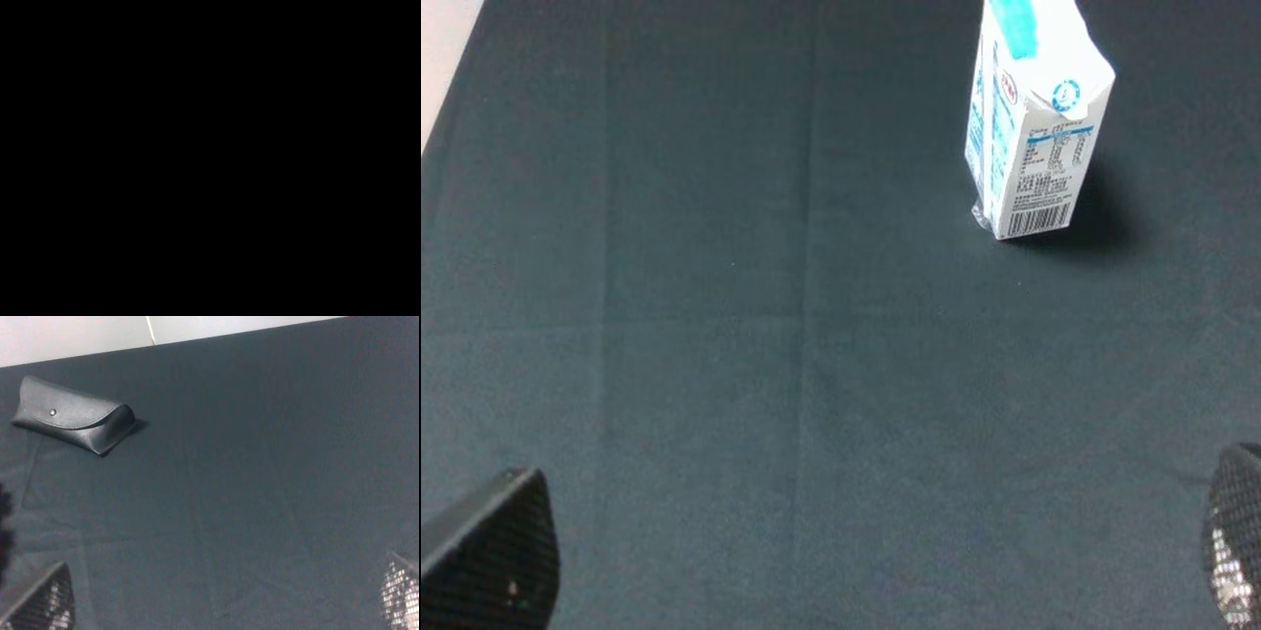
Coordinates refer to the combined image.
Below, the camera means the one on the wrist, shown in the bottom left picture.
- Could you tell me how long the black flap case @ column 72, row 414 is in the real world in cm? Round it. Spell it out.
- Fifteen centimetres.
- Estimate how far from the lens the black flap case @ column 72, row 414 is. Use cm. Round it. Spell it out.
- Forty-nine centimetres.
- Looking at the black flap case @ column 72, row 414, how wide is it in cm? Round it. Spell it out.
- Six centimetres.
